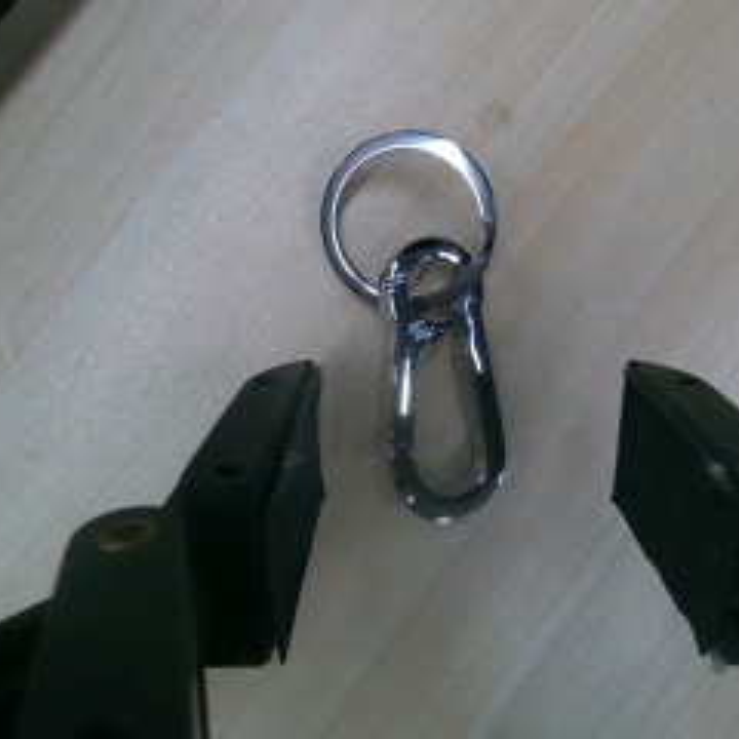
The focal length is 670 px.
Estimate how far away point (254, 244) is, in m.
0.115
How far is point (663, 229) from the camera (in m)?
0.126
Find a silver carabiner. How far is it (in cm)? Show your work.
Pixel: (423, 327)
Endpoints: (417, 240), (456, 518)
Size in pixels = √((456 - 417)² + (518 - 240)²) = 281 px
Real size ≈ 5.0 cm
Depth = focal length × real size / size in pixels = 670 × 5.0 / 281 = 11.9 cm
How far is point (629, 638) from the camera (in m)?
0.130
